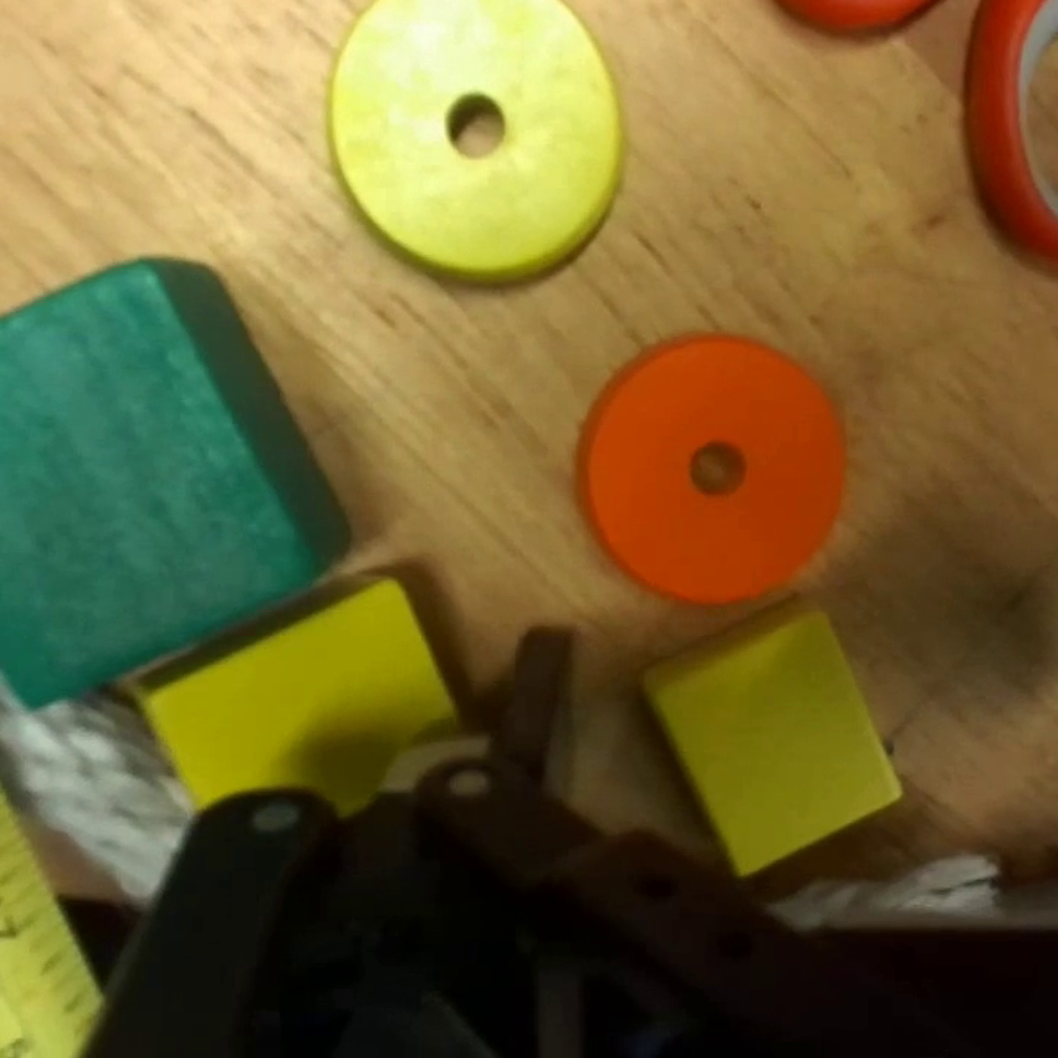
Down or up: in the picture, where is the orange disc compared with the small yellow block seen at (757, 701)?
a. down b. up
Answer: b
At a 1 cm opening, is the small yellow block seen at (757, 701) too wide for the gripper fingers?
a. No b. Yes
Answer: b
Estimate the width of the orange disc: is it above 9 cm?
a. No b. Yes
Answer: a
Which direction must the small yellow block seen at (757, 701) be moved, horizontally, to be centred in the photograph?
a. right b. left
Answer: b
Would moving the orange disc left or right bring it to the horizontal centre of the image?
a. left b. right
Answer: a
